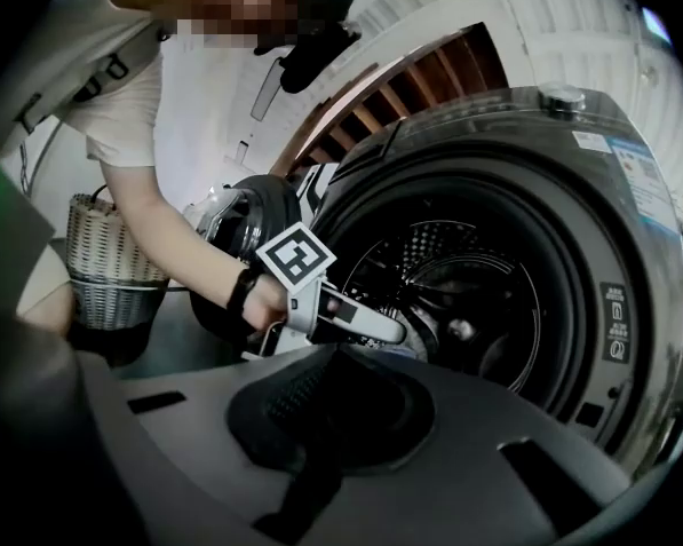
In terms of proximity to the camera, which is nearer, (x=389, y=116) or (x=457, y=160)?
(x=457, y=160)

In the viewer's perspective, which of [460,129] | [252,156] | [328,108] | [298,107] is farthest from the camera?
[252,156]

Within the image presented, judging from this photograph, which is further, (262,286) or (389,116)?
(389,116)

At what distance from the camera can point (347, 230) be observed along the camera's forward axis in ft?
1.017

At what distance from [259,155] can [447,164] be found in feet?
14.933

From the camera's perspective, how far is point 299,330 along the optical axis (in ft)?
0.545

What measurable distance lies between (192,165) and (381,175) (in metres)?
3.451

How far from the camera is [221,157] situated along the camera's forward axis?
3.320 m

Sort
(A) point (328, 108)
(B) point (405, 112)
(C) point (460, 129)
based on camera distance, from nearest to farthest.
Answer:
(C) point (460, 129), (B) point (405, 112), (A) point (328, 108)

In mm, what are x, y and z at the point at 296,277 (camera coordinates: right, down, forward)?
(-43, 5, 163)

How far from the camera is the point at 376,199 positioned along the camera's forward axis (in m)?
0.259

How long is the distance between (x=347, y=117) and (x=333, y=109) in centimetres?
37.2

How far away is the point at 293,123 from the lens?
213.7 cm

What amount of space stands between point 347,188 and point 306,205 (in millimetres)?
462

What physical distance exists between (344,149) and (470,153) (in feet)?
5.073

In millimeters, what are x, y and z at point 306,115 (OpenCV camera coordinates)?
(-530, -2318, 1923)

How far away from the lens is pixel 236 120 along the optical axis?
2233 mm

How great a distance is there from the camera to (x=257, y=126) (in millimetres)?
2344

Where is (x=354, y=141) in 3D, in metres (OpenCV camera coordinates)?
(0.118, -1.228, 1.346)

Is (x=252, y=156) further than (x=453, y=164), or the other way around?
(x=252, y=156)

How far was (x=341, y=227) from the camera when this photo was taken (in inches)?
12.57

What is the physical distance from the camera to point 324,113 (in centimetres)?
132.8

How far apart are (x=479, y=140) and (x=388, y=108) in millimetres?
1491
